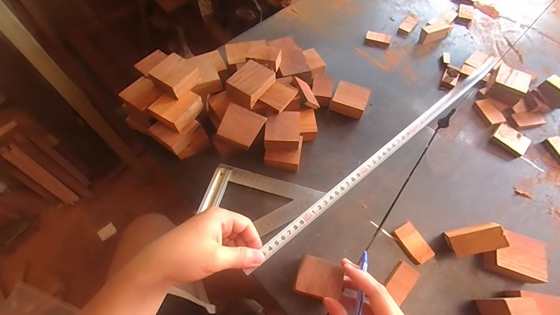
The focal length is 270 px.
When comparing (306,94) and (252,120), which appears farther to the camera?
(306,94)

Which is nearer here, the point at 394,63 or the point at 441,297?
the point at 441,297

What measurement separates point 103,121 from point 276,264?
124.1cm

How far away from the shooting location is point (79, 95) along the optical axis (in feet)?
3.578

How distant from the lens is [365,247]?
0.390 m

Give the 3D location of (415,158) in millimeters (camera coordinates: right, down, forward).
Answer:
(234, 1, 461)

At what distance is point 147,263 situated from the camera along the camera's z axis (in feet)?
0.870

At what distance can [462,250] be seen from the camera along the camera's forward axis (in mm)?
359

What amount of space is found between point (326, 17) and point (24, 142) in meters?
1.310

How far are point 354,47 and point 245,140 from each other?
0.364 meters

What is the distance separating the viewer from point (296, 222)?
33.4 cm

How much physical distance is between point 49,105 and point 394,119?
1.406m

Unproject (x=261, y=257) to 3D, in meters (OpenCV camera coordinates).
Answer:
(-0.021, 0.118, 0.315)

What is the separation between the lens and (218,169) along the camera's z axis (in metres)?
0.436

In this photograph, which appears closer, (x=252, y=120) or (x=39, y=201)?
(x=252, y=120)

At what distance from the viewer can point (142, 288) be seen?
267 mm

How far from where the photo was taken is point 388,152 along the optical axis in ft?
1.223

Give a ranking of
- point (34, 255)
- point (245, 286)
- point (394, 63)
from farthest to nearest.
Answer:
1. point (34, 255)
2. point (245, 286)
3. point (394, 63)

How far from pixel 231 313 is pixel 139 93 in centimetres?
49.1

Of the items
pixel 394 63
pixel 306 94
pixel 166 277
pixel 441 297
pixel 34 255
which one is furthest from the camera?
pixel 34 255

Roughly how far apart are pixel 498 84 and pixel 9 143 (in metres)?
1.616

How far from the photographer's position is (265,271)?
1.223 ft

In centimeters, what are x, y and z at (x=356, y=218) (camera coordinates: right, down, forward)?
(11.9, 9.5, 41.4)
